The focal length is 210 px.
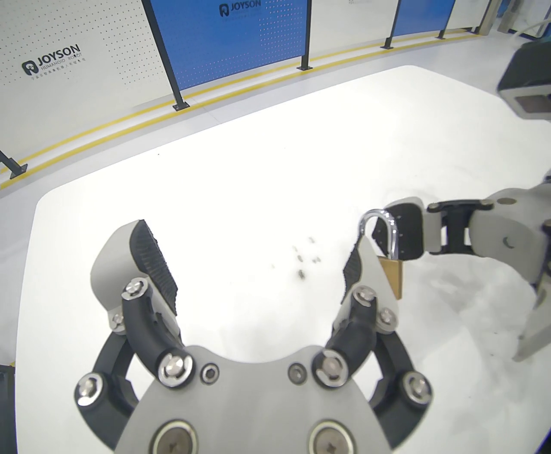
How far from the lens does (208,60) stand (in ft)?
5.757

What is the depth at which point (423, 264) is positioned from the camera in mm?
218

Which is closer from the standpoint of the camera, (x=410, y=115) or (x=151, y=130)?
(x=410, y=115)

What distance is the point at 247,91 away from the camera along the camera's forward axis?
1938 millimetres

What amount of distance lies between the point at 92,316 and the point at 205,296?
0.128 metres

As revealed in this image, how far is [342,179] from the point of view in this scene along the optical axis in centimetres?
30.5

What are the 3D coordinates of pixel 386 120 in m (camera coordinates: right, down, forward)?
(0.249, -0.217, 0.395)

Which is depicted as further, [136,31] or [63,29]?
[136,31]

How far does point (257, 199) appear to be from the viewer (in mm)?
295

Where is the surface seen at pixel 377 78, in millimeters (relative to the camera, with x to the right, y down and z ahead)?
(305, -394, 512)

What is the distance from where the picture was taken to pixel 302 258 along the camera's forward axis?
0.769 ft

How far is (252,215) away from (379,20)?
357.3 cm

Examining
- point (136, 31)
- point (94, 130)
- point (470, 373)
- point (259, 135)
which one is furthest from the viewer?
point (94, 130)

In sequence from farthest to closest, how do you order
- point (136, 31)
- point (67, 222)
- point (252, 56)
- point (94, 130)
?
point (252, 56), point (94, 130), point (136, 31), point (67, 222)

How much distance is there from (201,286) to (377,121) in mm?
436

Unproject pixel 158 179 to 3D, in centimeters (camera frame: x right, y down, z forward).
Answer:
(-17.2, -8.3, 34.0)

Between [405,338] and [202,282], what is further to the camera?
[202,282]

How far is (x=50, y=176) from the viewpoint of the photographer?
142.6 centimetres

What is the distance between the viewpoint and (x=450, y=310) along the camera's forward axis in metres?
0.189

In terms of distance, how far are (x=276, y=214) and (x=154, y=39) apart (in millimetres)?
2043

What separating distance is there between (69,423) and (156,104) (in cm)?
222.1

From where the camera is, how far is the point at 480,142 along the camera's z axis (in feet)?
1.108

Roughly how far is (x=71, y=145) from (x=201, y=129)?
3.613 feet
